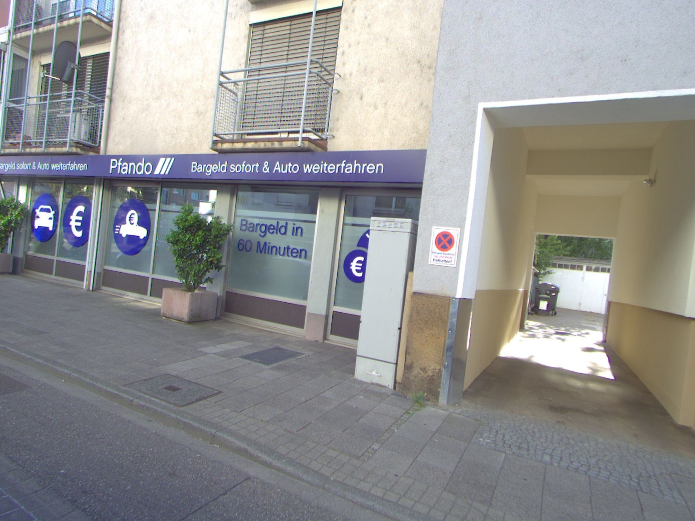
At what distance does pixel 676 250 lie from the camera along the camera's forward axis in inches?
233

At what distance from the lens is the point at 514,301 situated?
9.93 m

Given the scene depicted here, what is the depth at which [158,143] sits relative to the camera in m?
8.80

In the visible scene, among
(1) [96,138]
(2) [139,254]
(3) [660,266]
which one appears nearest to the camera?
(3) [660,266]

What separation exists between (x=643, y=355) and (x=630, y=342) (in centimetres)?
150

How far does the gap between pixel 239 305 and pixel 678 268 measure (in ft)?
21.6

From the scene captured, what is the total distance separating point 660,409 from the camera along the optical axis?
5620 mm

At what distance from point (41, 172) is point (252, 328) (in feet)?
22.0

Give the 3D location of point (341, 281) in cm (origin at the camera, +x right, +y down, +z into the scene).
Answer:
(-11, 33, 701)

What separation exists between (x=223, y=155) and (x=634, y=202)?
30.4 ft

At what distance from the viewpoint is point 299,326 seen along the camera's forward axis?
23.4 ft

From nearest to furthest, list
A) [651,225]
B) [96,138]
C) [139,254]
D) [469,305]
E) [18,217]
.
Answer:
[469,305], [651,225], [139,254], [96,138], [18,217]

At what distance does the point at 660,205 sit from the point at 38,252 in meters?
14.3

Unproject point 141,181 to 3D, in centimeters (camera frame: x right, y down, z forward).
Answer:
(-430, -158, 884)

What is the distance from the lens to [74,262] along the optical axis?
1000cm

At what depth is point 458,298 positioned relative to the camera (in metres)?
4.60

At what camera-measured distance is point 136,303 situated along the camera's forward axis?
8.62m

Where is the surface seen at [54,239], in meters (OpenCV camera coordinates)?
(-8.13, -0.56, 11.61)

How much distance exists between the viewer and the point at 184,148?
845cm

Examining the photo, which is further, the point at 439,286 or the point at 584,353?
the point at 584,353

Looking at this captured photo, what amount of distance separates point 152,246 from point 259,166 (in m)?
3.35

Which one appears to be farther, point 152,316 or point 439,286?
point 152,316

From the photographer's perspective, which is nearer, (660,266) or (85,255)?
(660,266)
